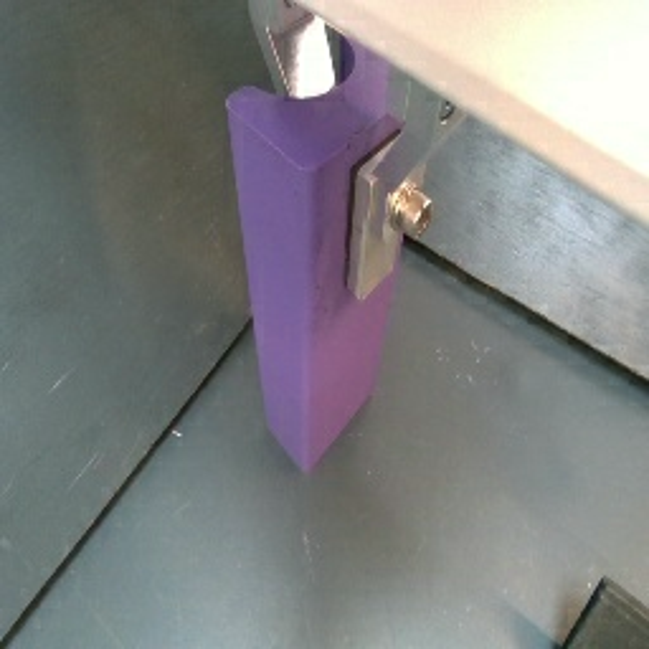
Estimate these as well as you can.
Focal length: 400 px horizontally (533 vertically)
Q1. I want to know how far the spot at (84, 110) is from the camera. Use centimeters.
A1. 19.7 cm, roughly.

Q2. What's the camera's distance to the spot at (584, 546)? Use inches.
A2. Estimated at 8.1 in.

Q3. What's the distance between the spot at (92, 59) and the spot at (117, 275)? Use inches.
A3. Close to 3.2 in.

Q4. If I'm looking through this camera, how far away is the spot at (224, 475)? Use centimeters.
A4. Approximately 21.7 cm.

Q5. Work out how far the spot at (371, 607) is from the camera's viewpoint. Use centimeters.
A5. Roughly 19.0 cm.

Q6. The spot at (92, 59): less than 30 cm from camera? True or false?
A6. true

